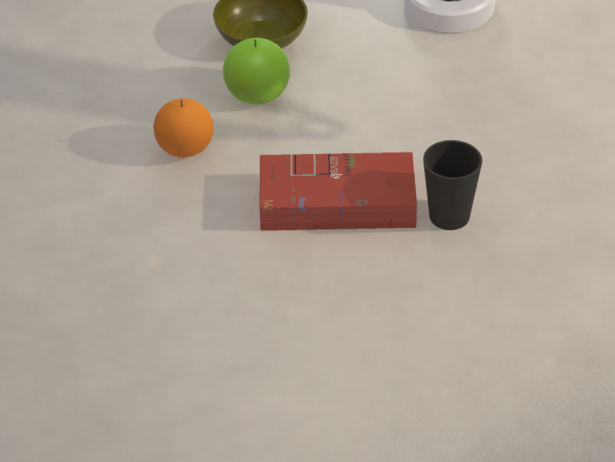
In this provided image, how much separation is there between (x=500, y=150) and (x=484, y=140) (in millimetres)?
25

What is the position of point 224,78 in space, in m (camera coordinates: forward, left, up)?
(2.221, 0.102, 0.186)

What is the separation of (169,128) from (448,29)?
1.386 feet

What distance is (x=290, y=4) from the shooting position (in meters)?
2.342

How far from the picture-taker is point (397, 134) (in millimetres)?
2196

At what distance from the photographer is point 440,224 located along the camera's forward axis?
207.0 cm

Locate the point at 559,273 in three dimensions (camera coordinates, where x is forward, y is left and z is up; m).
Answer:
(2.021, -0.281, -0.048)

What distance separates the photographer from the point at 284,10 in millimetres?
2349

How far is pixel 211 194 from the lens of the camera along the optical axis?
83.56 inches

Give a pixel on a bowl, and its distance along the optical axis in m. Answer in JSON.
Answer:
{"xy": [260, 20], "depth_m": 2.355}

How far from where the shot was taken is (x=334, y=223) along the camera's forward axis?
2070 mm

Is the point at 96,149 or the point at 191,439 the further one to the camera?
the point at 96,149

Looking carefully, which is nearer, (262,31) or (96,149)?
(96,149)

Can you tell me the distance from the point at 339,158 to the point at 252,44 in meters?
0.199

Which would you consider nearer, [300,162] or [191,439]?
[191,439]

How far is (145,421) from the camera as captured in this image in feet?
6.147

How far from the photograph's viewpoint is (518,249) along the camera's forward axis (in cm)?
204.9

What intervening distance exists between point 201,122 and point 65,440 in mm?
456
